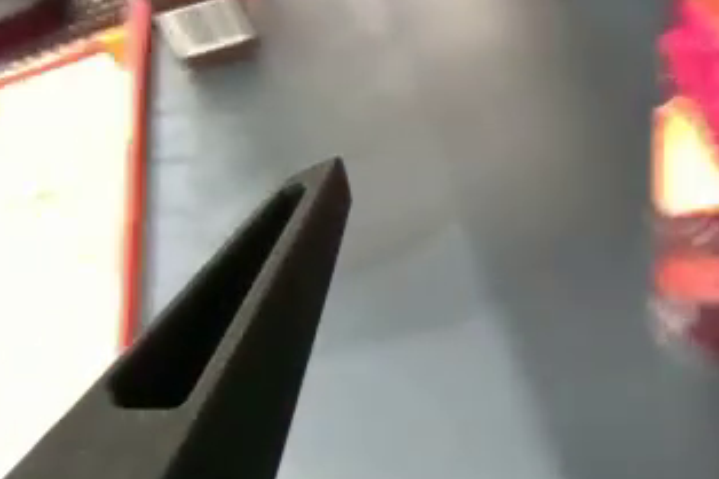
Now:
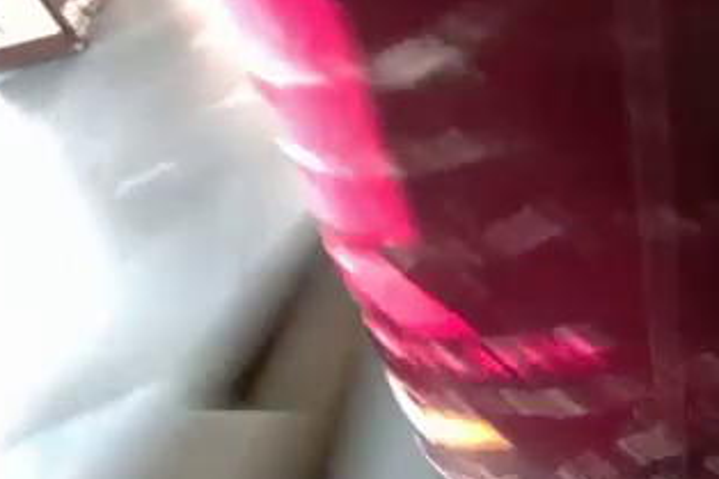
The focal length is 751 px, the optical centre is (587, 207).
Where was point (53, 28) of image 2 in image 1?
[245, 33]
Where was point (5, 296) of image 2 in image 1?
hidden
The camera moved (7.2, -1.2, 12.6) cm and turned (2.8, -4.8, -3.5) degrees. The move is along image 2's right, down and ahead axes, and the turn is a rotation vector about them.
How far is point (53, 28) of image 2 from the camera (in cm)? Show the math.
Same point in image 1: (245, 33)
Lens distortion: small
Corrected for the turn = (245, 33) rotated by (-2.8, 4.8, 3.5) degrees = (331, 59)
Disparity in x = 331 - 53 = 278 px
Pixels from centre = 331 - 587 = -256 px
Depth = (focal length · move right - pixels from centre · move ahead) / disparity = (751 · 7.2 - (-256) · 12.6) / 278 = (5407.2 - (-3225.6)) / 278 = 8632.8 / 278 = 31.1 cm
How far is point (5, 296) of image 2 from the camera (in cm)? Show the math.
Same point in image 1: hidden, so can't triangulate
Estimated depth ≈ 22.5 cm
